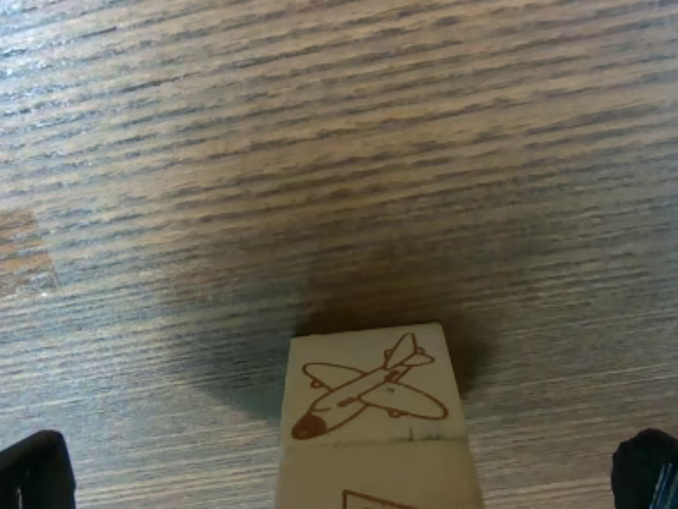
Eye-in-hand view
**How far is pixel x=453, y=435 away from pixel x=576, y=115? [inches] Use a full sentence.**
The segment joining pixel x=453, y=435 and pixel x=576, y=115 has a length of 2.2 inches.

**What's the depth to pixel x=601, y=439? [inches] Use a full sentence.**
From the viewpoint of this photo, pixel x=601, y=439 is 5.1 inches away.

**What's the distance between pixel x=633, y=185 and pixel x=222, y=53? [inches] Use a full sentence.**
The estimated distance from pixel x=222, y=53 to pixel x=633, y=185 is 2.9 inches.

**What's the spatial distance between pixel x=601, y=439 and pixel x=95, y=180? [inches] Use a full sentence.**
In the real scene, pixel x=601, y=439 and pixel x=95, y=180 are separated by 4.8 inches, point to point.

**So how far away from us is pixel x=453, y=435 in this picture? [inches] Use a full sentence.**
The distance between the camera and pixel x=453, y=435 comes out to 3.5 inches.

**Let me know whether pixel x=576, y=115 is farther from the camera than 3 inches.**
Yep.

